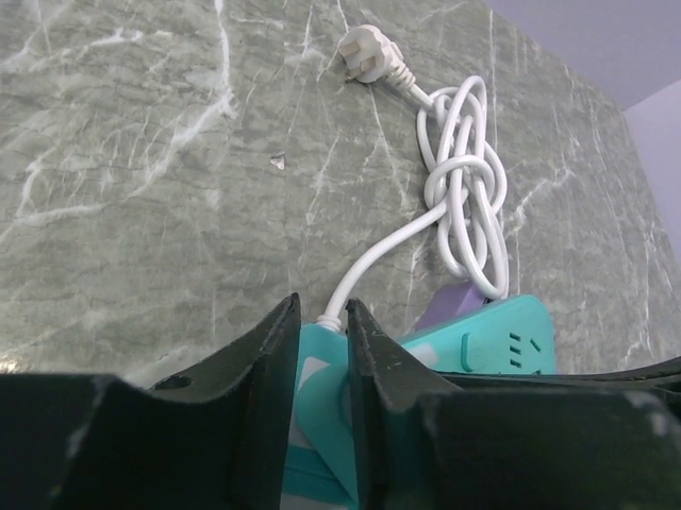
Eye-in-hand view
**is the plug down or up from the turquoise power strip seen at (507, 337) in the photo? pick one
A. down
B. up**
B

**Taking the turquoise power strip as the reference point, is the plug to the right or to the left in the picture?
A. right
B. left**
B

**The turquoise power strip is the target. Does the plug need to go farther from the camera or closer to it to reach it? Pick one.
A. closer
B. farther**
A

